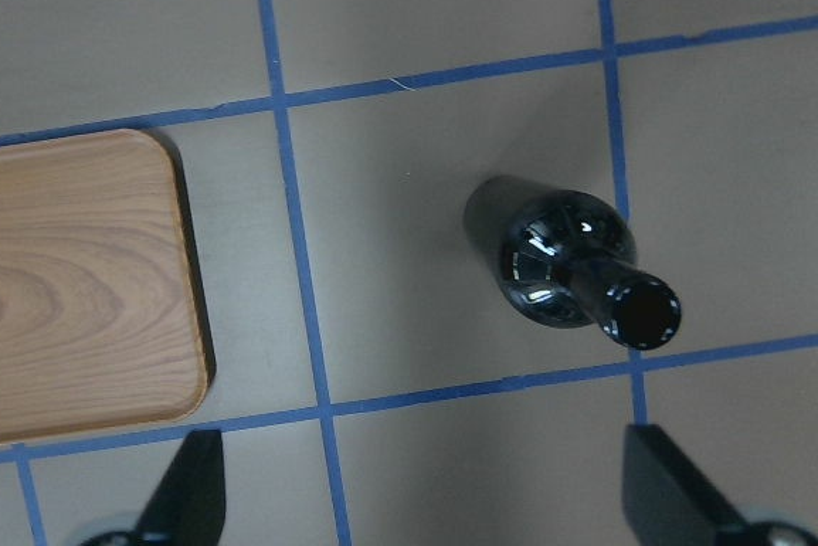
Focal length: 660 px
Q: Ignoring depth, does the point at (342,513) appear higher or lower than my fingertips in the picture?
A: lower
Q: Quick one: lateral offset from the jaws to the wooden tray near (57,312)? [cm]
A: left: 24.9
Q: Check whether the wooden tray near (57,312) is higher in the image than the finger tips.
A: yes
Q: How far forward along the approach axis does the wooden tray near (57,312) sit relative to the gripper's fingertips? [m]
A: 0.334
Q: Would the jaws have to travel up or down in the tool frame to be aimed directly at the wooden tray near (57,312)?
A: down
